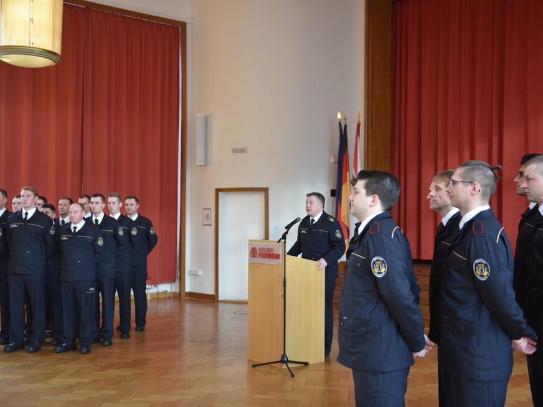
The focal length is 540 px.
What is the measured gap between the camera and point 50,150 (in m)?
8.74

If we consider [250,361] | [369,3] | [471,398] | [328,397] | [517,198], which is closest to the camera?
[471,398]

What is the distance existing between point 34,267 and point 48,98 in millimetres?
4130

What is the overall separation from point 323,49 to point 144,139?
3468mm

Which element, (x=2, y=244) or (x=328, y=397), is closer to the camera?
(x=328, y=397)

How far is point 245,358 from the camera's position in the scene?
5359 millimetres

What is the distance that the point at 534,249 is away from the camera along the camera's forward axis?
2892 millimetres

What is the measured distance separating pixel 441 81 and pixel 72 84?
19.2 ft

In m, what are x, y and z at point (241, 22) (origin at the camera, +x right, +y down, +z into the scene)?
(-0.51, -3.12, 9.35)

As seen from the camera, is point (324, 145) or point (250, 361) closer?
point (250, 361)

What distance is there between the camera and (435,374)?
473cm

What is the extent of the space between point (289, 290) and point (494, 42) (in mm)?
4947

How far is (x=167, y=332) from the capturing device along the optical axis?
21.9 ft

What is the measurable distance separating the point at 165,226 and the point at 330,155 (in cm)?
321

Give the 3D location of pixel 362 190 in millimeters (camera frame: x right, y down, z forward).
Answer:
(438, -62, 2630)

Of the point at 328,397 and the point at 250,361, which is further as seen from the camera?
the point at 250,361

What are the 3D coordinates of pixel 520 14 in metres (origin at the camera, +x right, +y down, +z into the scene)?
(3.31, -2.51, 7.23)

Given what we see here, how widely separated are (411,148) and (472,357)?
254 inches

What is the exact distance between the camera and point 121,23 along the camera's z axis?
31.0 ft

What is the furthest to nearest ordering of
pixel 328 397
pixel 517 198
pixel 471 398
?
1. pixel 517 198
2. pixel 328 397
3. pixel 471 398

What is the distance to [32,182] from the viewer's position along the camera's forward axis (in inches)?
337

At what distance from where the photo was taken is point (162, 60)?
978 cm

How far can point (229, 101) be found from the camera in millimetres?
9412
